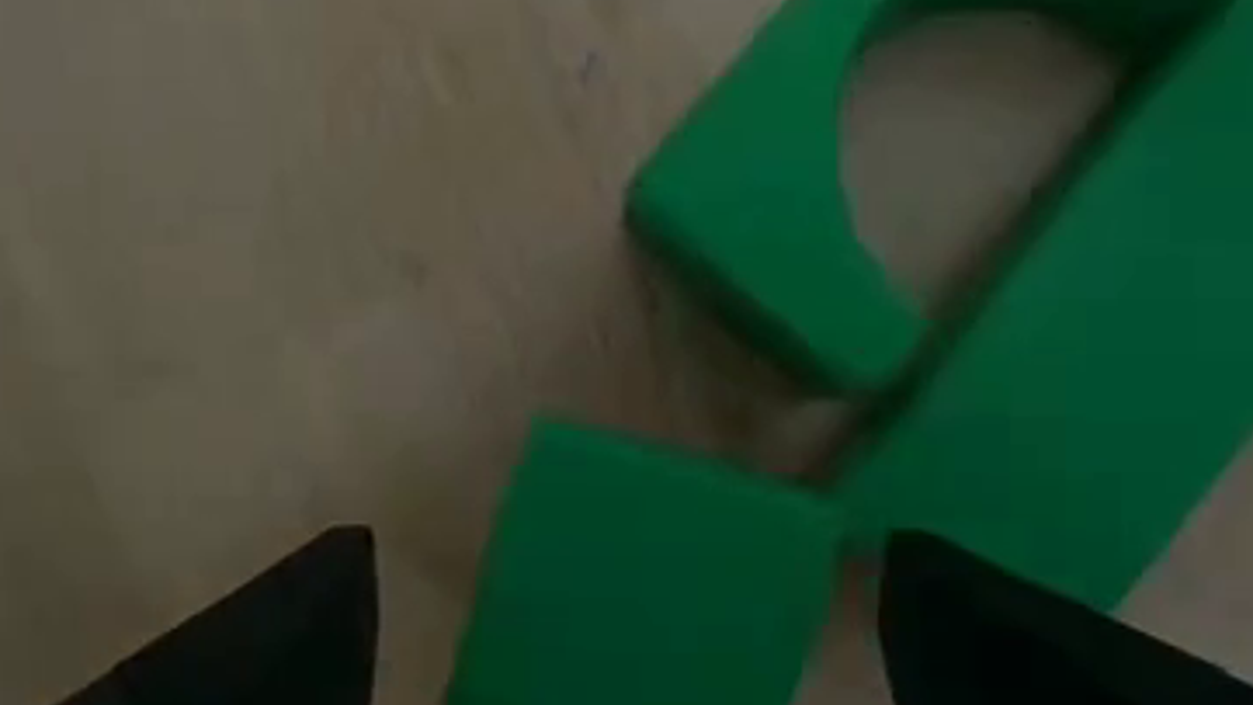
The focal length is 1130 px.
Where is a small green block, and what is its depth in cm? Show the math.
Pixel: (633, 609)
Opposite edges: (484, 563), (803, 661)
Size in pixels = √((803 - 484)² + (661 - 563)²) = 334 px
Real size ≈ 3.0 cm
Depth = focal length × real size / size in pixels = 1130 × 3.0 / 334 = 10.1 cm
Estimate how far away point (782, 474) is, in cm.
12.9
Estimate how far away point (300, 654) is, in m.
0.078
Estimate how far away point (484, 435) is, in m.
0.132
